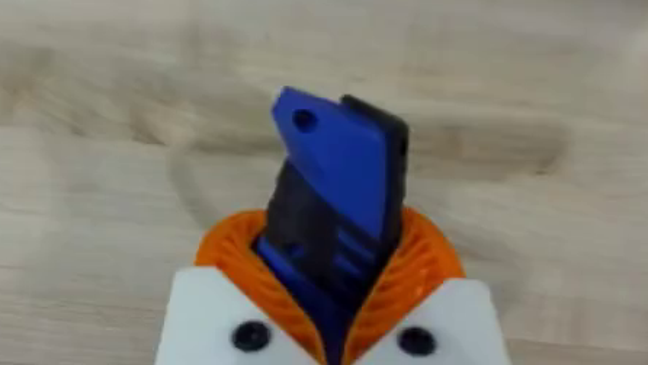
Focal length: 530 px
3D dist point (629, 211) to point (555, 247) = 5.4 cm.
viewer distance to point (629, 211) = 33.8 cm.
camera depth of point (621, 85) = 34.0 cm.
